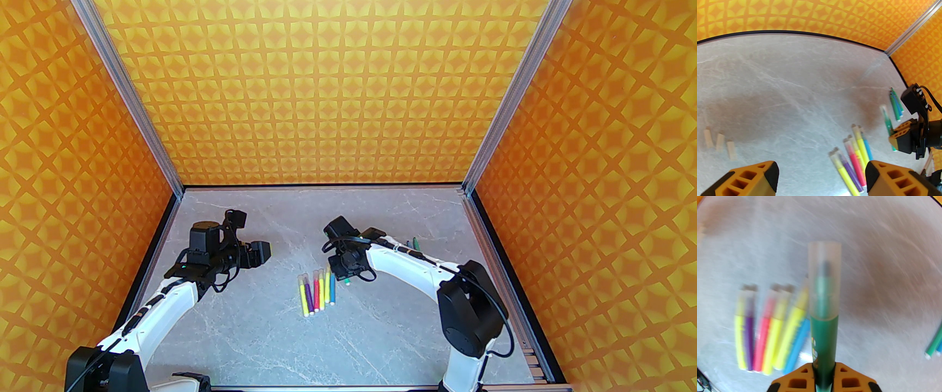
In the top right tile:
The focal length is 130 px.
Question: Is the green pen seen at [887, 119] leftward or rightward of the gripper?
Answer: right

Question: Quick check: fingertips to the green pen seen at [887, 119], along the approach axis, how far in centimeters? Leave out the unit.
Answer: 15.1

